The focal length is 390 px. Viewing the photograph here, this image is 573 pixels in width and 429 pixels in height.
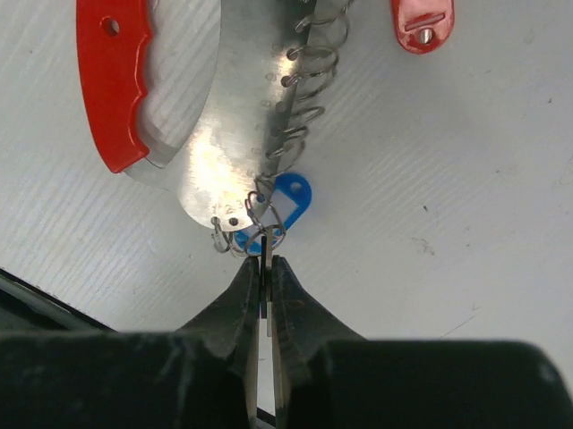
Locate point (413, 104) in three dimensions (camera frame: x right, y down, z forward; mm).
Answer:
(58, -51, 180)

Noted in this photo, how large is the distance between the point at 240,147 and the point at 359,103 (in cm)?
5.8

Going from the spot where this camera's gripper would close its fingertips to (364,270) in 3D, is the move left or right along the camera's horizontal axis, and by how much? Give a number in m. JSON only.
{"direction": "right", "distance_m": 0.053}

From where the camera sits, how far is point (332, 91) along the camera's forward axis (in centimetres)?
17.5

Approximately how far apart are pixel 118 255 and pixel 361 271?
13.8cm

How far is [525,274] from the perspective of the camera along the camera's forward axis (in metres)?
0.232

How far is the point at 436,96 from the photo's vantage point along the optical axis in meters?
0.178

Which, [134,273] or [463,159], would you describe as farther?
[134,273]

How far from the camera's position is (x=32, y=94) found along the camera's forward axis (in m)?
0.167

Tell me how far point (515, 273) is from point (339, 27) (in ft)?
0.570

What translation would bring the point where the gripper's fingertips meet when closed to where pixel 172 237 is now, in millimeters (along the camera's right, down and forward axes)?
(-54, -7, 59)

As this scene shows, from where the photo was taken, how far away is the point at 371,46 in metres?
0.167

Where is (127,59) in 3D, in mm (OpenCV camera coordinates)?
(-67, -65, 159)

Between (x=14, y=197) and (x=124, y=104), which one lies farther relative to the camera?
(x=14, y=197)

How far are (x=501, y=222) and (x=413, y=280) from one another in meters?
0.057

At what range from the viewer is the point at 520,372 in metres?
0.032

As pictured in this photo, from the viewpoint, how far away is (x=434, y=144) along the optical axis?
189 millimetres

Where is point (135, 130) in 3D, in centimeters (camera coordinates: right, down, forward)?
(-6.9, -3.9, 17.3)

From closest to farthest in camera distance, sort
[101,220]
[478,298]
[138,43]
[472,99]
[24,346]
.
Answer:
[24,346] < [138,43] < [472,99] < [101,220] < [478,298]

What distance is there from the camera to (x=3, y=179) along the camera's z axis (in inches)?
7.32

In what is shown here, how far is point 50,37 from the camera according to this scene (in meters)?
0.157

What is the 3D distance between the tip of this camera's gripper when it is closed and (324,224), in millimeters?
68

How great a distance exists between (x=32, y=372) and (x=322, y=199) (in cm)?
17.7

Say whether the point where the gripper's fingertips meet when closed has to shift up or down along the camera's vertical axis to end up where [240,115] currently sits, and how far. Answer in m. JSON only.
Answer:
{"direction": "up", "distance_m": 0.062}

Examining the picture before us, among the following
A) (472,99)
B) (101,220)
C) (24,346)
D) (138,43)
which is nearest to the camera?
(24,346)

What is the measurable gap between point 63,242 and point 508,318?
271 mm

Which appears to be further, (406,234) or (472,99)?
(406,234)
